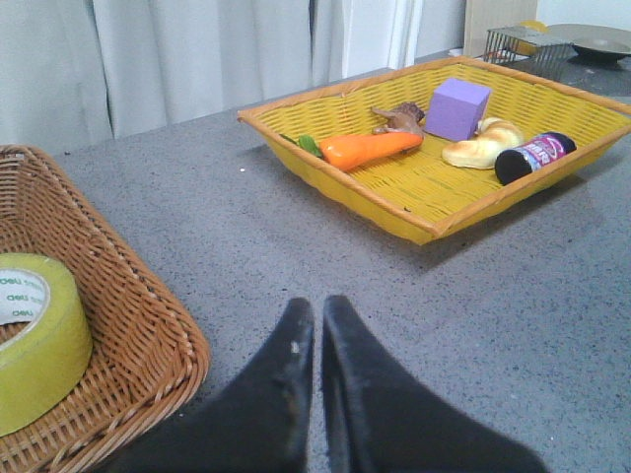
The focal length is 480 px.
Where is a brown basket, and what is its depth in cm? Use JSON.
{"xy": [150, 362], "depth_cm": 29.9}
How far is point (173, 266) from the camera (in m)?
0.422
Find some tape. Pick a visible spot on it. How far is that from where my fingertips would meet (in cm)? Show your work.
Where the fingertips would meet: pixel (314, 355), depth ≈ 11.6 cm
Tape: pixel (44, 360), depth ≈ 27.3 cm
Ahead = object depth − fingertip depth = 27.3 − 11.6 = 15.7 cm
Right of the fingertips ≈ -15.0 cm
Down from the fingertips ≈ 4.7 cm
Total distance = √(ahead² + right² + down²) = √(15.7² + (-15.0)² + 4.7²) = 22.2 cm
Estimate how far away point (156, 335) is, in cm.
29.4
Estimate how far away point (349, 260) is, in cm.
44.2
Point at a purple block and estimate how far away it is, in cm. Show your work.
Location: (458, 101)
Opposite edges: (448, 138), (465, 81)
Apparent span = √((465 − 448)² + (138 − 81)²) = 59 px
Real span ≈ 7.8 cm
Depth = focal length × real span / apparent span = 480 × 7.8 / 59 = 63.5 cm
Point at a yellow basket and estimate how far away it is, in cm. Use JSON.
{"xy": [419, 197], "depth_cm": 52.5}
